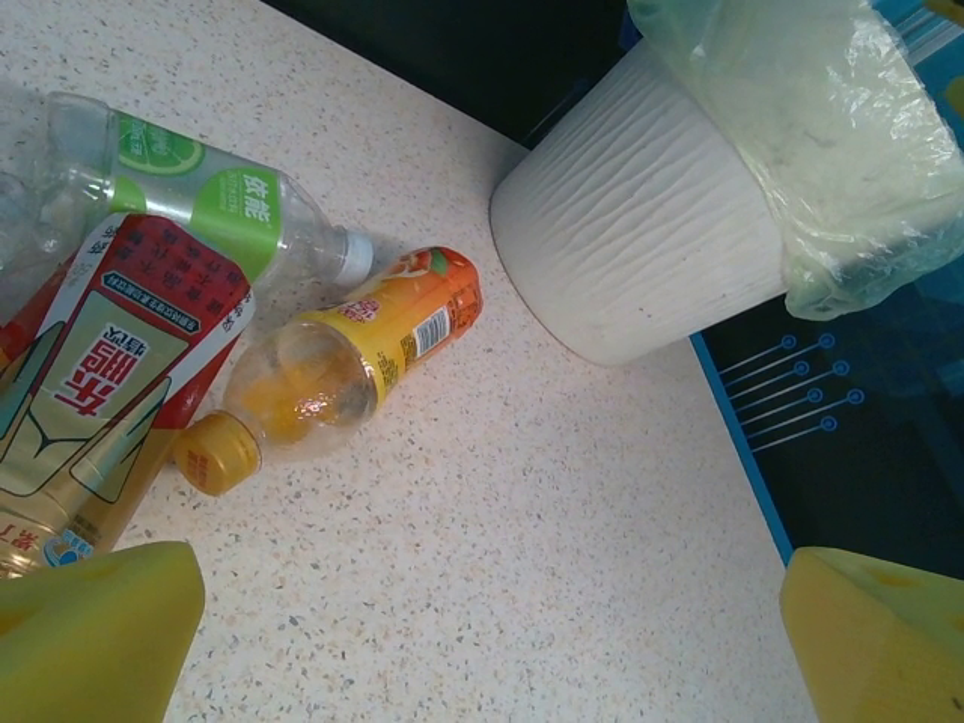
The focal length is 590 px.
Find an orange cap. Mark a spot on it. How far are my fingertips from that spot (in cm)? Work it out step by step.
Where the fingertips would meet: pixel (489, 576), depth ≈ 9.3 cm
Orange cap: pixel (219, 454), depth ≈ 22.5 cm
Ahead = object depth - fingertip depth = 22.5 - 9.3 = 13.2 cm
Right of the fingertips ≈ -10.3 cm
Down from the fingertips ≈ 0.2 cm
Distance = √(ahead² + right² + down²) = √(13.2² + (-10.3)² + 0.2²) = 16.7 cm
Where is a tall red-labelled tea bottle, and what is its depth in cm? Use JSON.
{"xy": [113, 378], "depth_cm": 19.1}
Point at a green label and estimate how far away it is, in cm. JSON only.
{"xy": [198, 187], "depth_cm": 25.9}
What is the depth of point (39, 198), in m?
0.212
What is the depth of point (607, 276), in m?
0.461
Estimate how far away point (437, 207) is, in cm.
48.9
